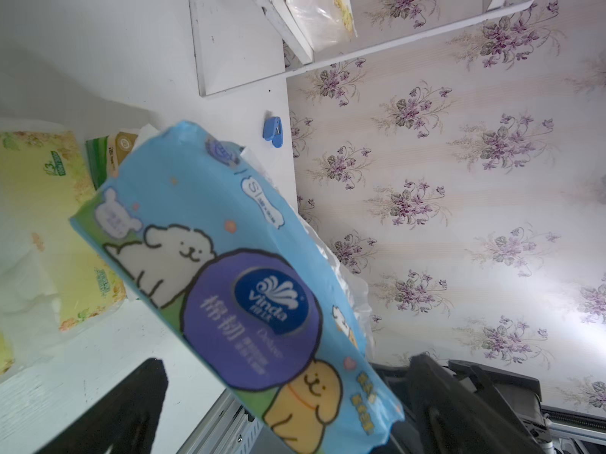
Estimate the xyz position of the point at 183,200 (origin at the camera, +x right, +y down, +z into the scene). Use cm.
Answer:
(-3.8, -0.8, 7.9)

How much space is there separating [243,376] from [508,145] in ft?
2.447

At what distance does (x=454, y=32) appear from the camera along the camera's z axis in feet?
1.958

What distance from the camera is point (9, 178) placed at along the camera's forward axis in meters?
0.134

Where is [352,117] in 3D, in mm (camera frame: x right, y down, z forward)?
(131, -278, 695)

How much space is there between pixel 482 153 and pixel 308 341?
0.708 metres

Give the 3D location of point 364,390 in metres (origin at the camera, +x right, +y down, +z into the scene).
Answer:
(0.022, 0.055, 0.094)

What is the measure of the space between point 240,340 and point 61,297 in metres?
0.149

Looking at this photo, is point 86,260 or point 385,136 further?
point 385,136

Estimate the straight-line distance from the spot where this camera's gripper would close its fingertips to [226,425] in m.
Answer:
0.381

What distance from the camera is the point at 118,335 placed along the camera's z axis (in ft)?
0.764

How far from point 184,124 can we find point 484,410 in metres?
0.117

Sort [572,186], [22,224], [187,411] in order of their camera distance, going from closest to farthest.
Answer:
[22,224]
[187,411]
[572,186]

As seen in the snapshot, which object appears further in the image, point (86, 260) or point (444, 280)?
point (444, 280)

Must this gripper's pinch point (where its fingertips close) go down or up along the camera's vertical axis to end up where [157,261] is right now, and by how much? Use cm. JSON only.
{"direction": "up", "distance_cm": 3.9}

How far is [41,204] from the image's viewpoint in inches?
5.80

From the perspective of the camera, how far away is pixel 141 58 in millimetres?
262

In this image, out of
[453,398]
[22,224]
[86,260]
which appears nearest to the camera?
[453,398]

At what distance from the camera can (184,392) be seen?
0.308 metres

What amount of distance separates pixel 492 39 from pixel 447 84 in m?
0.110

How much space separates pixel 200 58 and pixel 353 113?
1.469 ft

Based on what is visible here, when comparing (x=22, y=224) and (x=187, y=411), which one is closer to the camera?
(x=22, y=224)

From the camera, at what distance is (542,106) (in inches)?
22.63

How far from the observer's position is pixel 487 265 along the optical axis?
2.172ft

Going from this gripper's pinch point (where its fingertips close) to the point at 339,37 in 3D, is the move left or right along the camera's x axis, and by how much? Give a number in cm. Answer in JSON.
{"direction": "right", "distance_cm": 4.4}

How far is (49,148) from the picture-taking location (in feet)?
0.501

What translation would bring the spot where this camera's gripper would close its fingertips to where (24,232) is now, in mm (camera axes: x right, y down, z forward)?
(-157, -46, 43)
